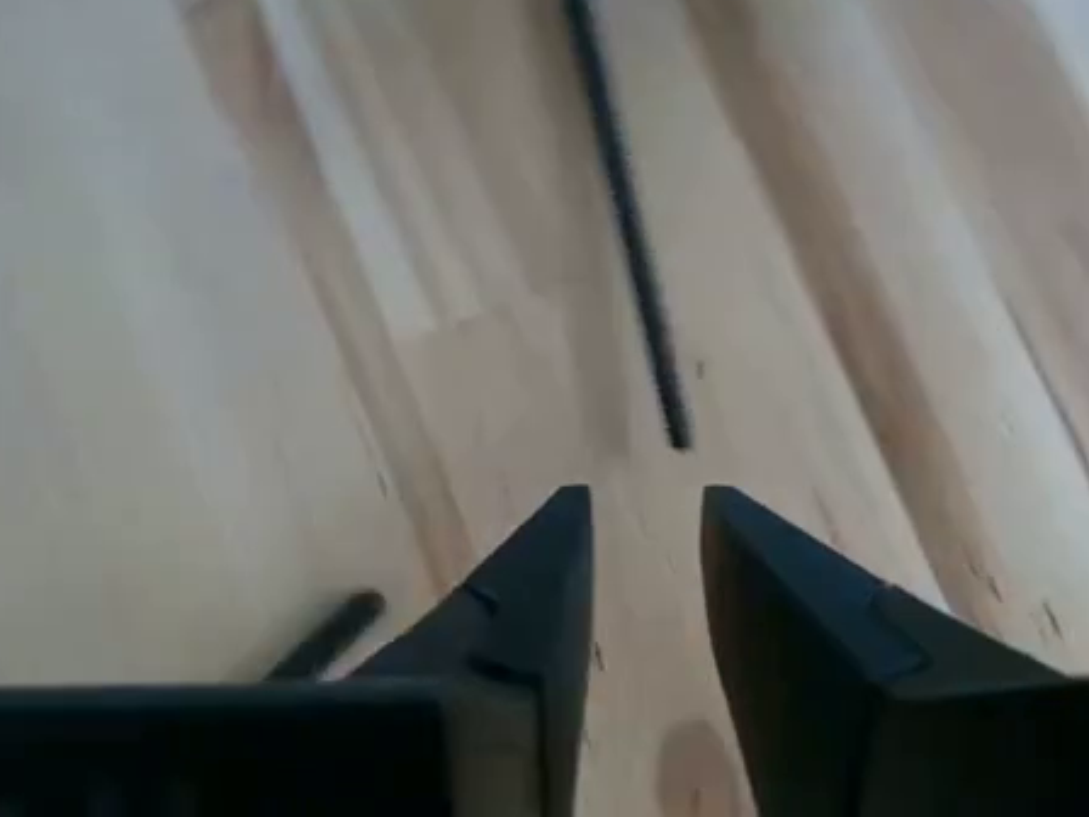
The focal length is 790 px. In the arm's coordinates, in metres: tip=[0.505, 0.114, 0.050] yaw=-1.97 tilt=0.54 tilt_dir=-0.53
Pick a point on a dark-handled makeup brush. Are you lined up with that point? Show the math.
Dark-handled makeup brush: pixel (582, 15)
Going straight down, the gripper lands at: (616, 516)
Error right in the image ≈ -0.007 m
Error up in the image ≈ 0.108 m
Image right, in the arm's axes = (cos(yaw), sin(yaw)) = (cos(-1.97), sin(-1.97)) = (-0.389, -0.921)
Image up, in the arm's axes = (-sin(yaw), cos(yaw)) = (0.921, -0.389)
Move = error right × image right + error up × image up = -0.007 × (-0.389, -0.921) + 0.108 × (0.921, -0.389) = (0.102, -0.036) m
Goal = tip + move = (0.505, 0.114) + (0.102, -0.036) = (0.607, 0.078) m
Distance to move = √(0.102² + (-0.036)²) = 0.108 m
Lined up (within 0.02 m)? 0.108 ≥ 0.02, so no
